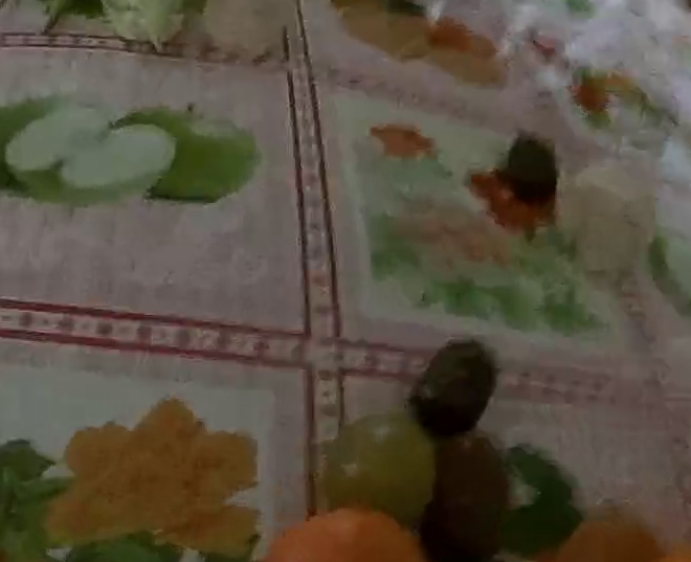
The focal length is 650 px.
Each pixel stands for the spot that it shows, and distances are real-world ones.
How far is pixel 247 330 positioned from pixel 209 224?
0.034 meters

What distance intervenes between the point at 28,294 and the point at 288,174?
8.5 cm

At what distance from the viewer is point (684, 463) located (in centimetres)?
18.2

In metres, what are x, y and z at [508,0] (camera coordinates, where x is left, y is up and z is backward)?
(-0.106, 0.173, -0.363)

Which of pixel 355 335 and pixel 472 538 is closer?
pixel 472 538

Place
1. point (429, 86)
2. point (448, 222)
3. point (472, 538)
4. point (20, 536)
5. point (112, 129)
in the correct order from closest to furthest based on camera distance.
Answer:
point (20, 536), point (472, 538), point (112, 129), point (448, 222), point (429, 86)

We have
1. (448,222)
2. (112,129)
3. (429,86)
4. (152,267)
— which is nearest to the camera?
(152,267)

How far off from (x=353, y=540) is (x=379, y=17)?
0.804 feet

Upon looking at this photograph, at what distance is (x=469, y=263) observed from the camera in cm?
19.6

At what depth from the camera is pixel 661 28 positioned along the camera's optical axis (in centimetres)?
42.7

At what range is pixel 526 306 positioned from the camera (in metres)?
0.193

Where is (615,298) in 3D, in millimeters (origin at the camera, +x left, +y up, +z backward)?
(-96, -3, -215)

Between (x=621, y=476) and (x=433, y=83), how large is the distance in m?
0.167

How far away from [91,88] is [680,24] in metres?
0.471

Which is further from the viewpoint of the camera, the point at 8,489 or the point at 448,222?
the point at 448,222

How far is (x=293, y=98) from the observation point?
217 millimetres

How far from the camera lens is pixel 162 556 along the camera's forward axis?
11.4cm

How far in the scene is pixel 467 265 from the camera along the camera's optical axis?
195mm

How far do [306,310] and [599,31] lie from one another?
335 mm

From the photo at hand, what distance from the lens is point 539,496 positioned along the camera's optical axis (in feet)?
0.505

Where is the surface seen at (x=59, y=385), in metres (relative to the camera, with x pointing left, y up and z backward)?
(0.062, -0.022, -0.128)

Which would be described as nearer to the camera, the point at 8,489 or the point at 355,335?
the point at 8,489

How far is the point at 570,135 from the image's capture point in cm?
27.5
